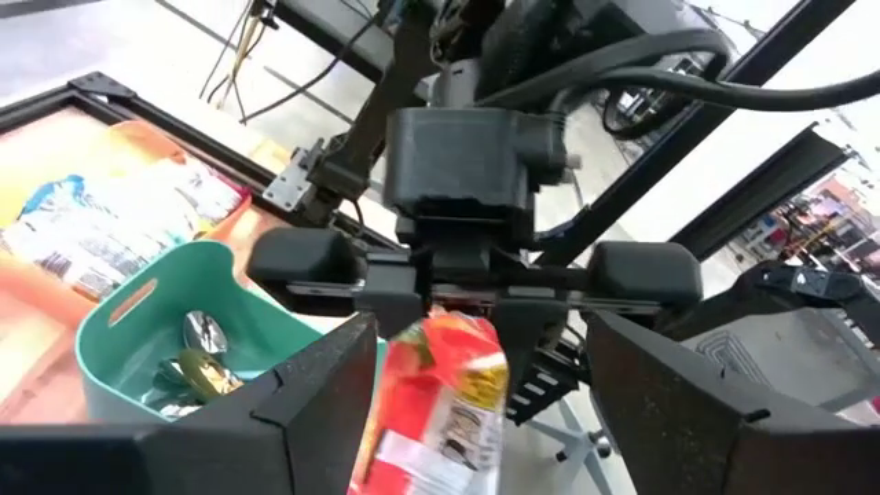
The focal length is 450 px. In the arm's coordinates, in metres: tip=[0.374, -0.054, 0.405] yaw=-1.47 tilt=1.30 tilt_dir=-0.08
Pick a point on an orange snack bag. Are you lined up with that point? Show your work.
Orange snack bag: at (444, 363)
Spot straight below the gripper: (435, 376)
Error right in the picture ≈ 0.001 m
Error up in the picture ≈ 0.004 m
Picture right, in the arm's axes = (cos(yaw), sin(yaw)) = (cos(-1.47), sin(-1.47)) = (0.101, -0.995)
Picture up, in the arm's axes = (-sin(yaw), cos(yaw)) = (0.995, 0.101)
Move = error right × picture right + error up × picture up = 0.001 × (0.101, -0.995) + 0.004 × (0.995, 0.101) = (0.004, -0.001) m
Target = tip + move = (0.374, -0.054) + (0.004, -0.001) = (0.378, -0.055) m
Length of the move = √(0.004² + (-0.001)²) = 0.004 m
Lined up (within 0.02 m)? 0.004 < 0.02, so yes
